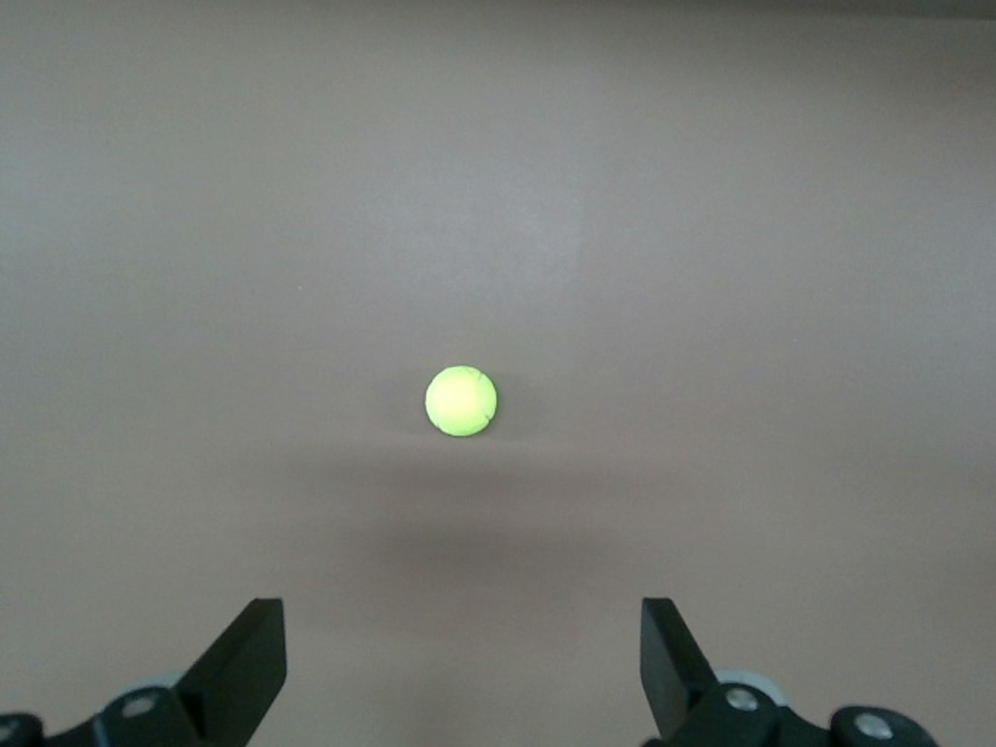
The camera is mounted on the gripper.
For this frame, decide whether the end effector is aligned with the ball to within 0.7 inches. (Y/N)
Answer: N
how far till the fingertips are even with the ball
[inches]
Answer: Roughly 15 inches ahead of the tips.
